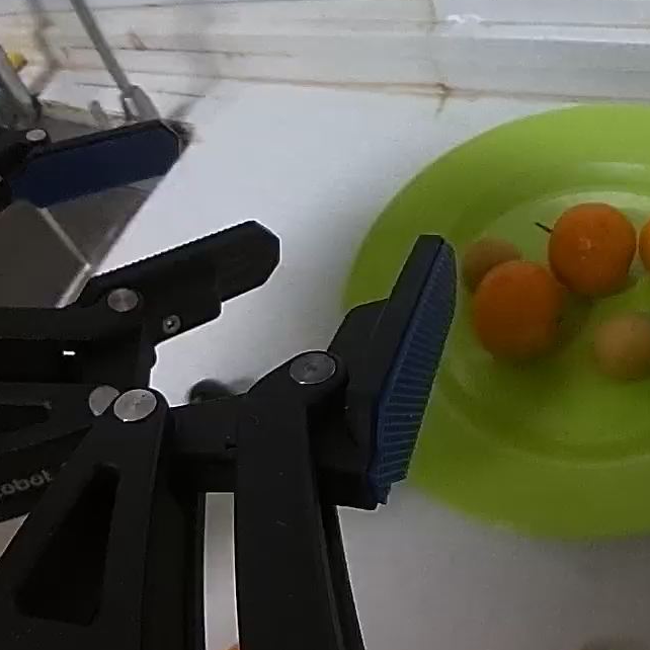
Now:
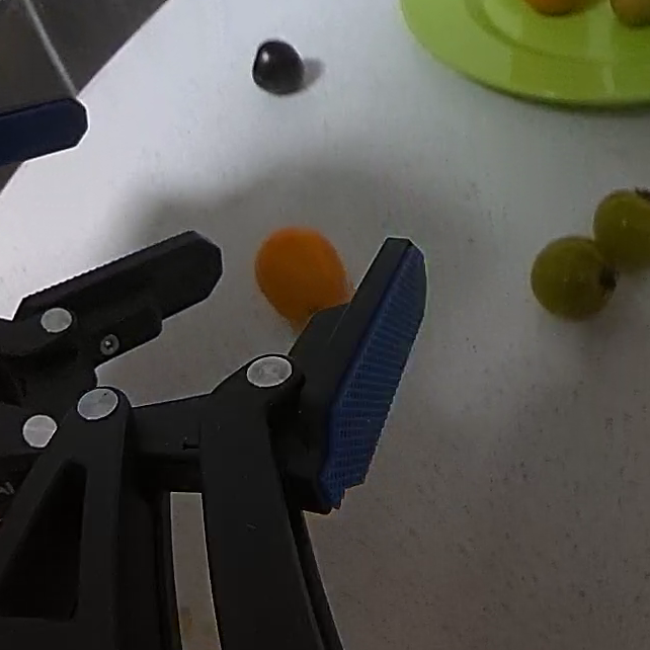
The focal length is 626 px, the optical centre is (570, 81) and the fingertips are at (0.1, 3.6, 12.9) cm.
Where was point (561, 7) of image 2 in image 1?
[536, 352]
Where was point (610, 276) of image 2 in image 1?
out of view
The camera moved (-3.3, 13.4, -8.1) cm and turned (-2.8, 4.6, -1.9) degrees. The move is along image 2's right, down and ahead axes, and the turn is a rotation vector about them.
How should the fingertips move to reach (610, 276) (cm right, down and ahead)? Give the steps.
Same point in image 1: out of view, so can't triangulate
Depth by eye ≈ 18.9 cm
Right of the camera ≈ 1.2 cm
Down from the camera ≈ 6.1 cm
Offset = (right, down, depth) − fingertips = (1.2, 6.1, 18.9) − (0.1, 3.6, 12.9) = (1.1, 2.5, 6.0) cm
Between the fingers? no
